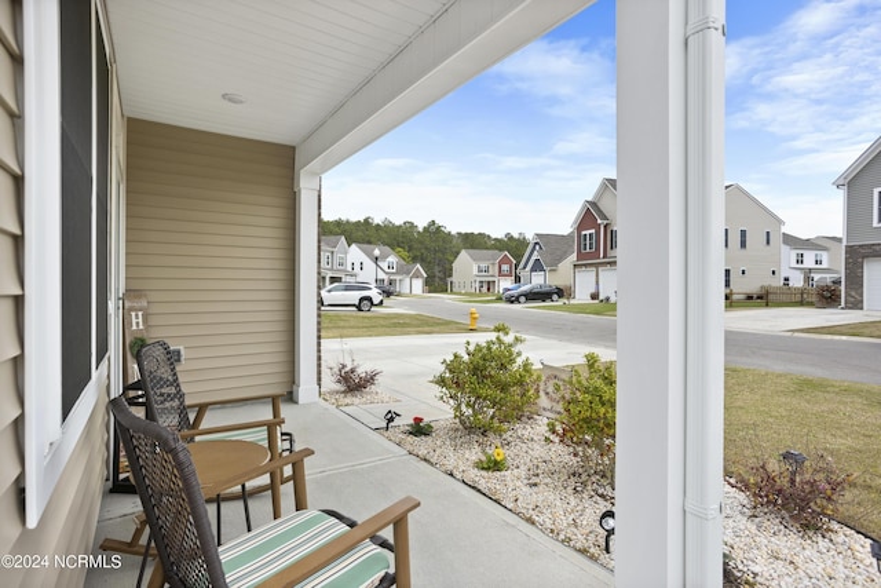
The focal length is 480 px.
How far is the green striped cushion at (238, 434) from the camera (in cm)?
245.3
